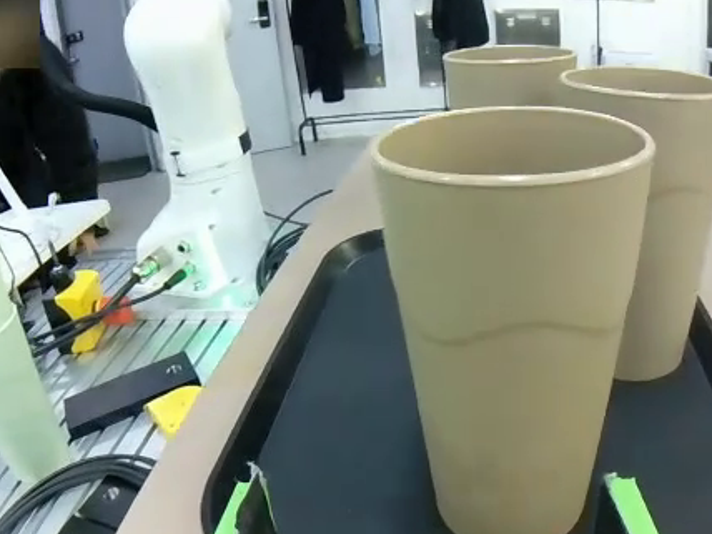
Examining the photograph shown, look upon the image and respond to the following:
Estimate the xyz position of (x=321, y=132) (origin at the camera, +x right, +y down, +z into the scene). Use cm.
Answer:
(-25.1, -95.1, 419.2)

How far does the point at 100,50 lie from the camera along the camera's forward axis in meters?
4.303

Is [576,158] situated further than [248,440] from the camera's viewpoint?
No

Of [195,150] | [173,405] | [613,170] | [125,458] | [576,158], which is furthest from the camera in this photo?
[195,150]

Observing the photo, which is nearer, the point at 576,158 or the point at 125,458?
the point at 576,158

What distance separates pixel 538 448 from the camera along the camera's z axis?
0.185 meters

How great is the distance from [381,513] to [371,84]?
156.83 inches

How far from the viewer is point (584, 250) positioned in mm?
148

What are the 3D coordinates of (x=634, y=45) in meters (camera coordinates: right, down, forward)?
(1.791, -1.513, 3.523)

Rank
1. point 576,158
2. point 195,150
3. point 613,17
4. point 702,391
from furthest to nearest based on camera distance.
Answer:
1. point 613,17
2. point 195,150
3. point 702,391
4. point 576,158

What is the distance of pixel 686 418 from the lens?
26.3 cm

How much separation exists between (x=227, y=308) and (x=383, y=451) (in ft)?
1.593

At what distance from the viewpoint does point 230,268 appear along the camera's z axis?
755mm

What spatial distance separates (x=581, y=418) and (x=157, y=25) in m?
0.593

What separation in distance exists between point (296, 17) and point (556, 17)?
168.3 centimetres

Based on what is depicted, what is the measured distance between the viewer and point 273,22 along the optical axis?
3.832m

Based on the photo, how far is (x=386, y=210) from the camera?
171 millimetres

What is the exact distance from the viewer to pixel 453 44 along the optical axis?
11.799 feet

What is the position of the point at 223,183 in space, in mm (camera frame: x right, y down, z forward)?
(-163, -103, 728)

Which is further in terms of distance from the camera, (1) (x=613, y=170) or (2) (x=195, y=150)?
(2) (x=195, y=150)

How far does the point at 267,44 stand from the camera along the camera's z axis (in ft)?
12.783

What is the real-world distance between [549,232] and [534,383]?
0.166 feet

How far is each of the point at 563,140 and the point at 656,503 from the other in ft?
0.515
